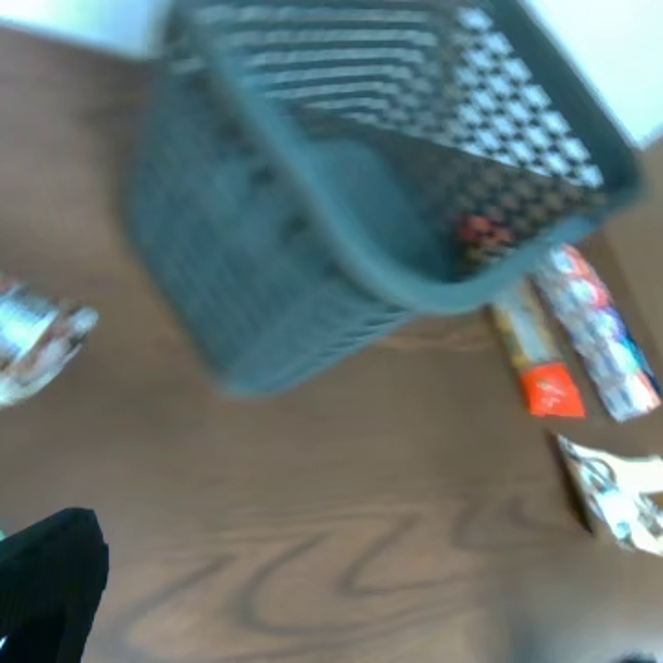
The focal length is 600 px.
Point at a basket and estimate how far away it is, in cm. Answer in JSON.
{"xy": [365, 120], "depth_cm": 72.2}
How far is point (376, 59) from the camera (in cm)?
62.6
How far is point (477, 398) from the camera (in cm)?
72.0
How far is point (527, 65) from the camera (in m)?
0.619
